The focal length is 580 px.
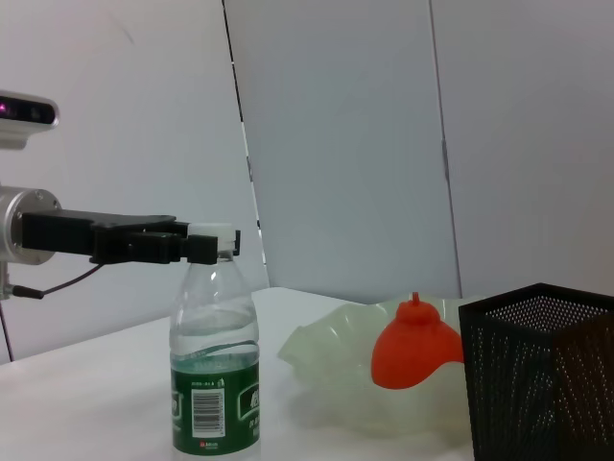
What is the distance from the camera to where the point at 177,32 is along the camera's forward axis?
89.4 cm

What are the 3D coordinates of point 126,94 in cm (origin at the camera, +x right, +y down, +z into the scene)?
(-27.4, -20.1, 85.5)

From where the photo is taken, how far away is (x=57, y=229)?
0.39 m

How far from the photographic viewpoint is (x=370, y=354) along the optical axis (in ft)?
1.82

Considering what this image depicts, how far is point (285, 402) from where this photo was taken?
0.53 metres

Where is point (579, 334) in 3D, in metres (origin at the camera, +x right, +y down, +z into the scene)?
(0.141, 0.054, 0.310)

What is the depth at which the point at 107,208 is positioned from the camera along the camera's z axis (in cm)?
85.1

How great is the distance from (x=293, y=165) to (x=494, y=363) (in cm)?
59.3

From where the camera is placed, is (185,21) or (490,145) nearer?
(490,145)

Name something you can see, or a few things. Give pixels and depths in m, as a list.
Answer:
- bottle (216, 376): 0.366 m

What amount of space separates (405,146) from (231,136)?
0.35 m

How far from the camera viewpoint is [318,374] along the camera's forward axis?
500 millimetres

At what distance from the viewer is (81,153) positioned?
0.82 m

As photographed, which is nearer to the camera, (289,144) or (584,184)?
(584,184)

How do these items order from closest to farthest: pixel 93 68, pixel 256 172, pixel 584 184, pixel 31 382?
pixel 584 184, pixel 31 382, pixel 93 68, pixel 256 172

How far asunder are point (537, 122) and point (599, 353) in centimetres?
31.7

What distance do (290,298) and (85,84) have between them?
428 mm

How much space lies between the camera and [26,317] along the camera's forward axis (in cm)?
80.2
